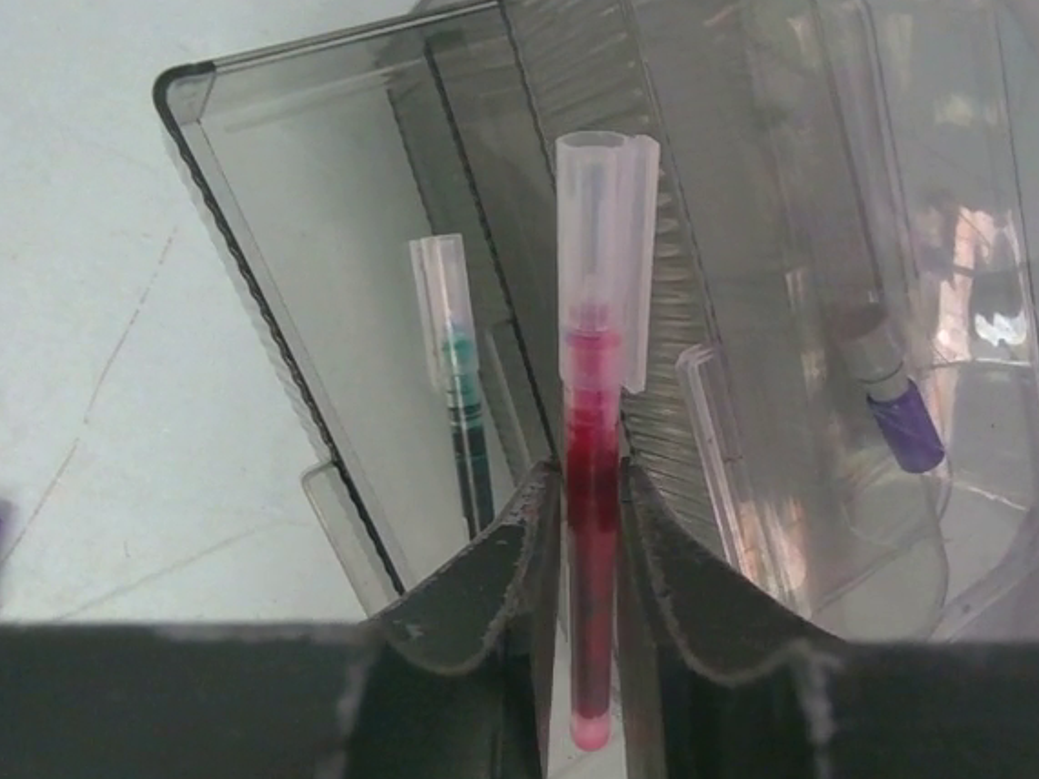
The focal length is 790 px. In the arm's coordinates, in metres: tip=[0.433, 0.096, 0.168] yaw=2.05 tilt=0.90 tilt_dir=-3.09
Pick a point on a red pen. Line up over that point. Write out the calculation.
Red pen: at (603, 361)
Spot straight below the gripper: (444, 419)
Error right in the image ≈ -0.010 m (measured in the arm's xy plane; from this camera angle, the point appears right of the landing spot)
Error up in the image ≈ 0.023 m
Image right, in the arm's axes = (cos(yaw), sin(yaw)) = (cos(2.05), sin(2.05)) = (-0.461, 0.887)
Image up, in the arm's axes = (-sin(yaw), cos(yaw)) = (-0.887, -0.461)
Move = error right × image right + error up × image up = -0.010 × (-0.461, 0.887) + 0.023 × (-0.887, -0.461) = (-0.016, -0.019) m
New position = tip + move = (0.433, 0.096) + (-0.016, -0.019) = (0.417, 0.077) m
Distance to move = √((-0.016)² + (-0.019)²) = 0.025 m
Lined up to begin with (within 0.02 m)? 0.025 ≥ 0.02, so no
